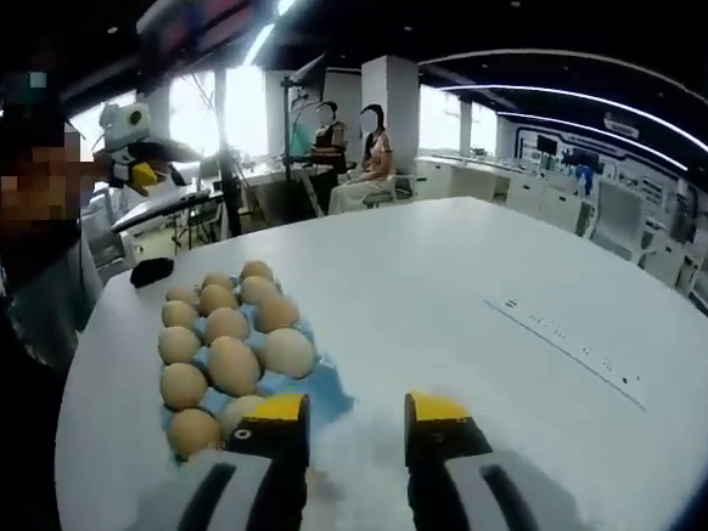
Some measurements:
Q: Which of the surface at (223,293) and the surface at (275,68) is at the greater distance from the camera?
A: the surface at (275,68)
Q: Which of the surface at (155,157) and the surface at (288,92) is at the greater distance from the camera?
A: the surface at (288,92)
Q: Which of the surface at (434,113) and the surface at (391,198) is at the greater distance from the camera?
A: the surface at (434,113)
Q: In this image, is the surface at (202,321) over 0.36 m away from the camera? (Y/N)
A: N
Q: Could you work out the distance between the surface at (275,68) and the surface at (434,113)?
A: 3.41 m
